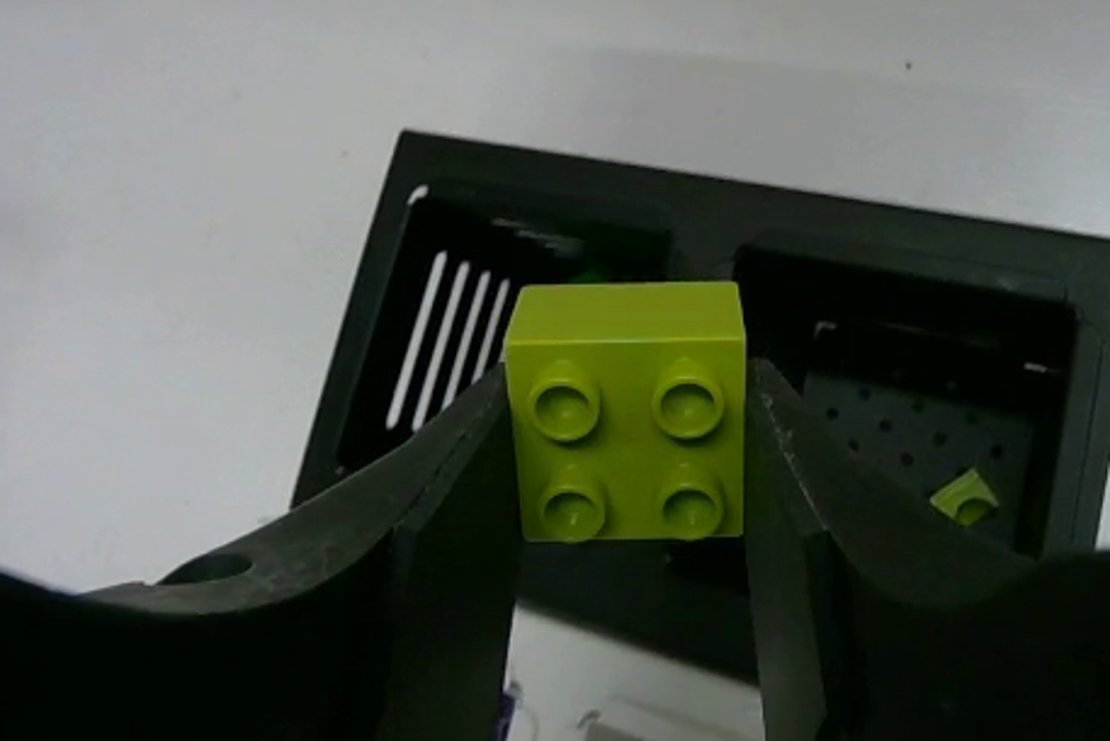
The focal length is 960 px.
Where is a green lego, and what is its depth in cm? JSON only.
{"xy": [625, 372], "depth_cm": 12.8}
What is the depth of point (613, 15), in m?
0.40
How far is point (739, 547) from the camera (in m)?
0.22
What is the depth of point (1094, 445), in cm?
19.2
